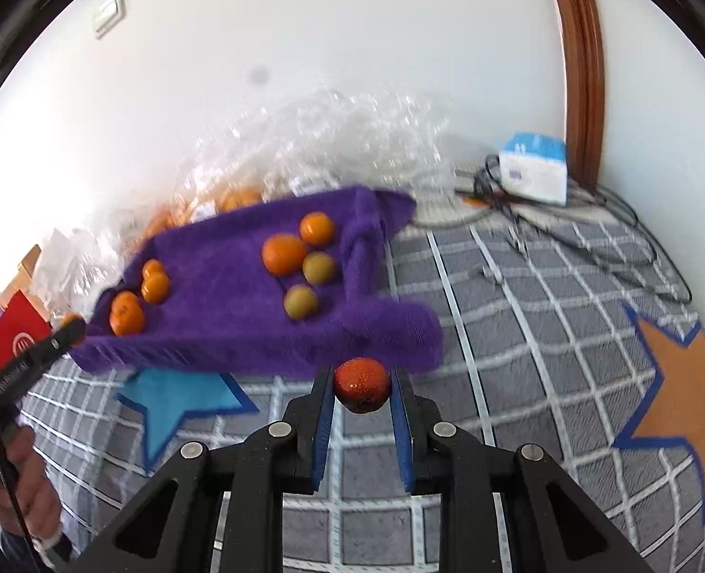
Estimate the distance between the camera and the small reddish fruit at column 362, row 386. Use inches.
~4.2 inches

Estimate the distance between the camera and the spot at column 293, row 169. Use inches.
~14.6 inches

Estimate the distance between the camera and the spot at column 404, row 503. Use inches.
~4.5 inches

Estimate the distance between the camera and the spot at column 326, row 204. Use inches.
~12.4 inches

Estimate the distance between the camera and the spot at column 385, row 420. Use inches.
~6.0 inches

